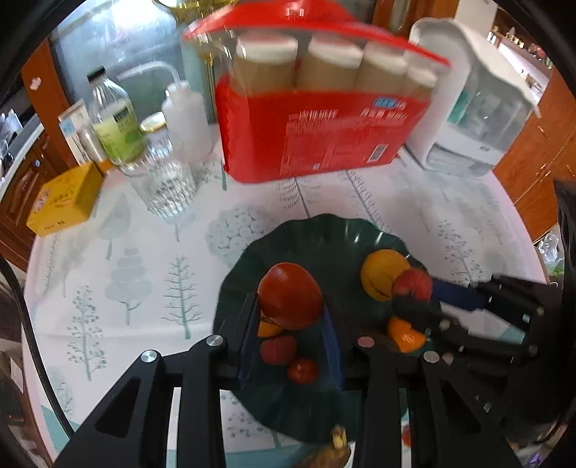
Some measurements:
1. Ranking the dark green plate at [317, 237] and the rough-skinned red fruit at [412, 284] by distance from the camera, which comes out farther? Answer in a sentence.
Looking at the dark green plate at [317, 237] and the rough-skinned red fruit at [412, 284], the one further back is the dark green plate.
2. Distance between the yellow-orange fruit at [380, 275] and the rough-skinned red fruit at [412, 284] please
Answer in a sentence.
The distance from the yellow-orange fruit at [380, 275] to the rough-skinned red fruit at [412, 284] is 5.8 centimeters.
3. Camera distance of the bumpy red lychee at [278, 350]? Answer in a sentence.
The distance between the lens and the bumpy red lychee at [278, 350] is 17.4 centimeters.
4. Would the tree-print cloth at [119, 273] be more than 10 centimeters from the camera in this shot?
Yep
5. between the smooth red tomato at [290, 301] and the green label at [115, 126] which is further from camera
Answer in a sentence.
Of the two, the smooth red tomato at [290, 301] and the green label at [115, 126], the farther is the green label.
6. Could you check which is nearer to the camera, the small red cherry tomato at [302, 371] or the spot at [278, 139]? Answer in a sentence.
Between the small red cherry tomato at [302, 371] and the spot at [278, 139], the lens is nearest to the small red cherry tomato at [302, 371].
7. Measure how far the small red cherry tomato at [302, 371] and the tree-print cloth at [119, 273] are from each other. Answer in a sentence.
Taking depth into account, the small red cherry tomato at [302, 371] and the tree-print cloth at [119, 273] are 24.4 centimeters apart.
